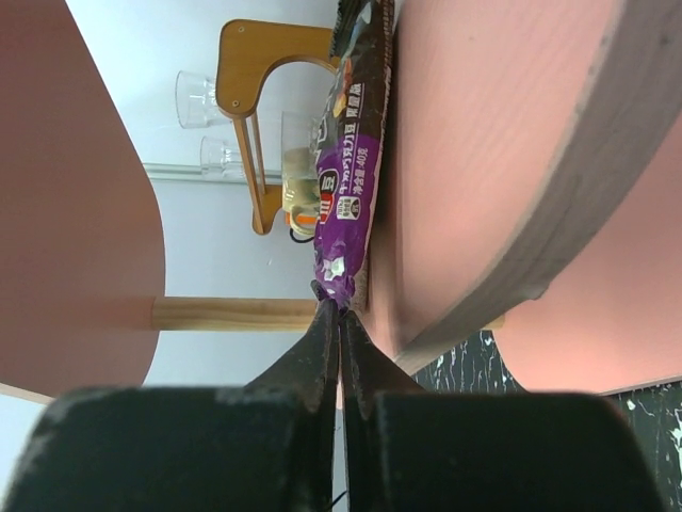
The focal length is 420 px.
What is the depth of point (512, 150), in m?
0.072
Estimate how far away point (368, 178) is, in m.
0.144
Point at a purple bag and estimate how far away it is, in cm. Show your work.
Location: (354, 120)
Edge pixels: (316, 148), (381, 156)
Span in pixels = √((381 − 316)² + (156 − 148)²) = 65 px
Physical span ≈ 2.4 cm
Depth = focal length × physical span / span in pixels = 420 × 2.4 / 65 = 15.5 cm
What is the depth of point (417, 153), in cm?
12.5
